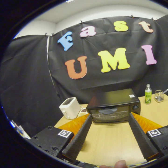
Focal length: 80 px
depth order pixel x=106, y=101 vs the toaster oven at x=113, y=106 - farther: pixel x=106, y=101
depth order the white toaster at x=70, y=107 vs the green bottle at x=148, y=94 - farther: white toaster
depth order pixel x=80, y=90 vs pixel x=59, y=125 - farther: pixel x=80, y=90
depth order pixel x=129, y=74 vs pixel x=77, y=69 - farther: pixel x=77, y=69
